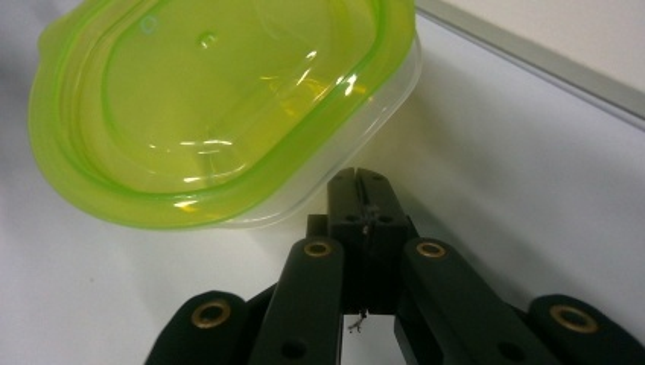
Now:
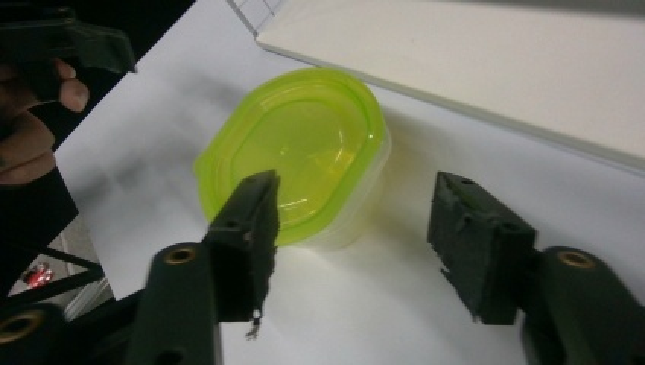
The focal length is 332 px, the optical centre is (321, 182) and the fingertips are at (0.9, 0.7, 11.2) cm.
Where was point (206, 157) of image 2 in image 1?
[69, 25]
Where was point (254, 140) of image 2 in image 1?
[163, 19]
